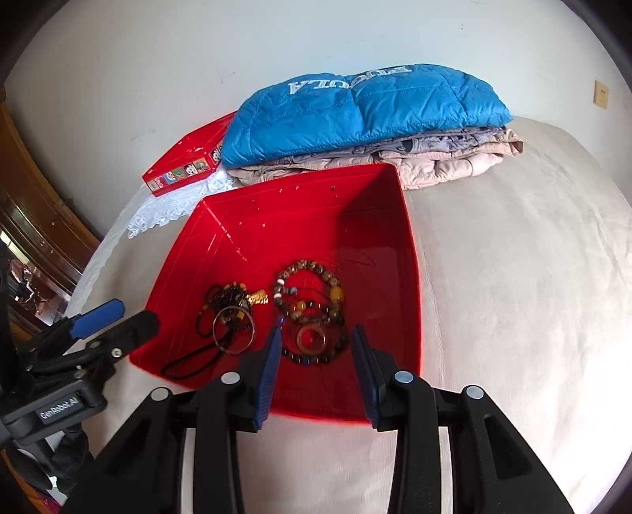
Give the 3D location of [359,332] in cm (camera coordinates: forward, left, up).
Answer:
(11.4, -2.1, -3.1)

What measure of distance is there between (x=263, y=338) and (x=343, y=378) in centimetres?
8.6

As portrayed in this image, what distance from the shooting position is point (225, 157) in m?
0.360

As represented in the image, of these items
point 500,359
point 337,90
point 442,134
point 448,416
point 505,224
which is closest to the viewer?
point 448,416

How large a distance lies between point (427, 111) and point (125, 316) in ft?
1.800

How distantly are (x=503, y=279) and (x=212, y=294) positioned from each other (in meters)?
0.324

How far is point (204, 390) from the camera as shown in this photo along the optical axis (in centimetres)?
6.7

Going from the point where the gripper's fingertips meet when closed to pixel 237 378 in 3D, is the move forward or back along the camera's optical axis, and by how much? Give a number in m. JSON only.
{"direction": "back", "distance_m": 0.055}

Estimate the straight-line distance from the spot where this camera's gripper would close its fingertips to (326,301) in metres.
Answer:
0.101

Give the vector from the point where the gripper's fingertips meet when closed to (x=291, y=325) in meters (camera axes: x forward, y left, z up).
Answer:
(0.092, 0.023, -0.016)

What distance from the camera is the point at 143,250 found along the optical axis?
0.404m

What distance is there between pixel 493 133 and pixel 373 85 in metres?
0.198

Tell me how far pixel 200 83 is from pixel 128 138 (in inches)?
15.67

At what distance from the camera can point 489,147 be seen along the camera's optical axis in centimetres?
25.6

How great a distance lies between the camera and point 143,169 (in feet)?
2.363

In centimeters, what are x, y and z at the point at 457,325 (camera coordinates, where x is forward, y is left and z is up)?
(18.0, -12.2, -4.9)

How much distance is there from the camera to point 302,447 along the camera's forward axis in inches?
6.17

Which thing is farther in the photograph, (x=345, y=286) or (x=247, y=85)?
(x=247, y=85)

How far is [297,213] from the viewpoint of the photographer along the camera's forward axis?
30.3 centimetres

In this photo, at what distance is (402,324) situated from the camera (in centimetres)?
19.6

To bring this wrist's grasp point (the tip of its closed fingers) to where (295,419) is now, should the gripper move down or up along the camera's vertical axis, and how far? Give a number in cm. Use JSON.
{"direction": "down", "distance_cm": 8.8}

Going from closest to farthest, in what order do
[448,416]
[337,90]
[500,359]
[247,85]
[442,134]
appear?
[448,416]
[500,359]
[442,134]
[337,90]
[247,85]

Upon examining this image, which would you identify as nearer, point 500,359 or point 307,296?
point 500,359

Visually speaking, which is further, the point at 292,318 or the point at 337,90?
the point at 337,90

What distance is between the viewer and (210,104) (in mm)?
524

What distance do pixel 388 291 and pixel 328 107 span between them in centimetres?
27.2

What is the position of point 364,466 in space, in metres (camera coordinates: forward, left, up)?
(0.136, -0.037, -0.149)
